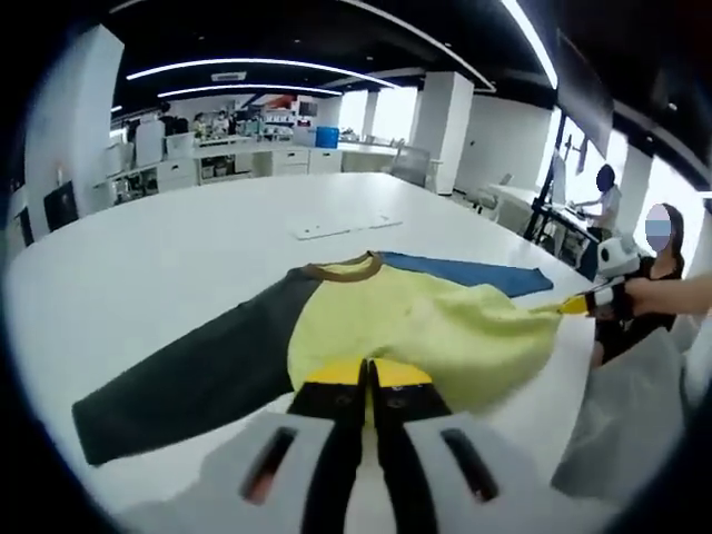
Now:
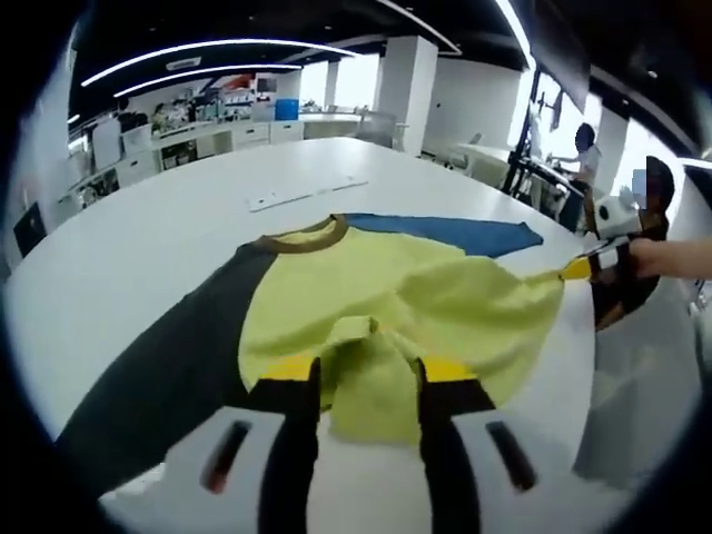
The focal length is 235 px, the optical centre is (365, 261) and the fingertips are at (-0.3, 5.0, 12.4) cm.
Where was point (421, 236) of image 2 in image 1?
[443, 277]
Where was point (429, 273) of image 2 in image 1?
[448, 308]
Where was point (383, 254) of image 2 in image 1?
[410, 289]
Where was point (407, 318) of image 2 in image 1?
[424, 342]
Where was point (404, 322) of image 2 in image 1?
[422, 345]
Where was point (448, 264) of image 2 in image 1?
[465, 302]
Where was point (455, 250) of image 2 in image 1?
[472, 291]
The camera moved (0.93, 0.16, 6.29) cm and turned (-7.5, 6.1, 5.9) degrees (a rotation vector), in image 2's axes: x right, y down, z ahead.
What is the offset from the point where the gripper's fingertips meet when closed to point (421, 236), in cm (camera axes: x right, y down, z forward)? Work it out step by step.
Same point in image 1: (443, 277)
Lens distortion: small
Corrected for the turn = (443, 277) rotated by (7.5, -6.1, -5.9) degrees = (416, 240)
Parallax in x = 416 − 421 = -5 px, too small to triangulate
Depth by eye ≈ 36.1 cm
Right of the camera = (x − centre x) × depth / focal length = (421 − 365) × 36.1 / 235 = 8.6 cm
Down from the camera = (y − centre y) × depth / focal length = (236 − 261) × 36.1 / 235 = -3.8 cm
From the fingertips = (right, down, depth) − fingertips = (8.6, -3.8, 36.1) − (-0.3, 5.0, 12.4) = (8.9, -8.8, 23.7) cm
Would closing now pinch that exact spot? no
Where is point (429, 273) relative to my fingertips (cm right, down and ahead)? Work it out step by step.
Same point in image 1: (448, 308)
Lens distortion: small
Corrected for the turn = (448, 308) rotated by (7.5, -6.1, -5.9) degrees = (422, 269)
Parallax in x = 422 − 429 = -7 px, too small to triangulate
Depth by eye ≈ 23.7 cm
Right of the camera = (x − centre x) × depth / focal length = (429 − 365) × 23.7 / 235 = 6.5 cm
Down from the camera = (y − centre y) × depth / focal length = (273 − 261) × 23.7 / 235 = 1.2 cm
From the fingertips = (right, down, depth) − fingertips = (6.5, 1.2, 23.7) − (-0.3, 5.0, 12.4) = (6.8, -3.8, 11.3) cm
Would closing now pinch that exact spot? no
